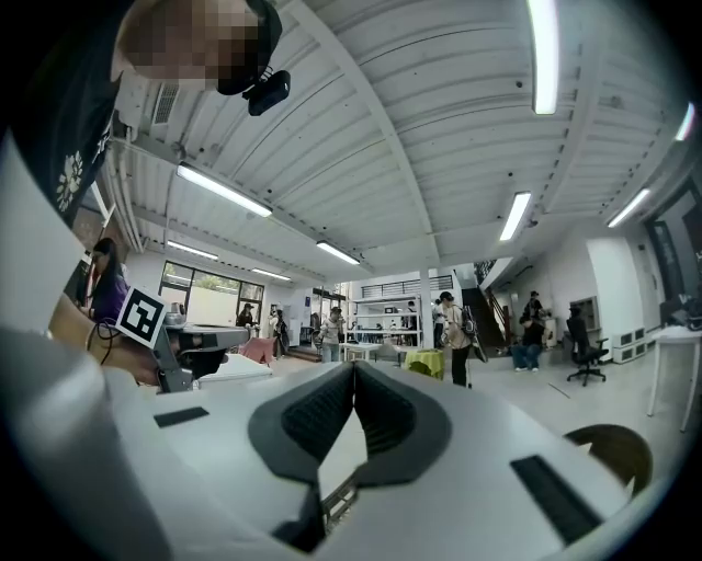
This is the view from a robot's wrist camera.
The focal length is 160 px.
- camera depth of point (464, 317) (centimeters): 209
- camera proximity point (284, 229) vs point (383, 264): point (284, 229)
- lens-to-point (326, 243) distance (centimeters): 268
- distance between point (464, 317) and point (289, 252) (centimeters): 379
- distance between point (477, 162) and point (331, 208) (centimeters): 201
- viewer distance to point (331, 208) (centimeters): 235
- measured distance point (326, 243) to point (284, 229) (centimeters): 89
